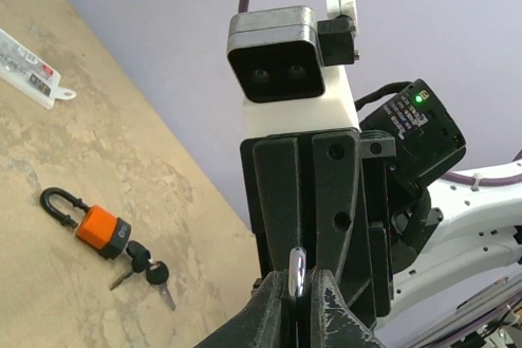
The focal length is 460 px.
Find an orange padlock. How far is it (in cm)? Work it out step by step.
Location: (104, 231)
Endpoints: (43, 192), (124, 246)
Span in the image = √((124 - 43)² + (246 - 192)²) = 97 px
Actual span ≈ 8.5 cm
Depth = focal length × actual span / span in the image = 460 × 8.5 / 97 = 40.3 cm
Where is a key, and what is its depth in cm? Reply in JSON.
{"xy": [156, 272], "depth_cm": 47.1}
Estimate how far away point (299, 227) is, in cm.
20.8
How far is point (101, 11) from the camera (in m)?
0.731
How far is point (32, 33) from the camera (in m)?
0.558
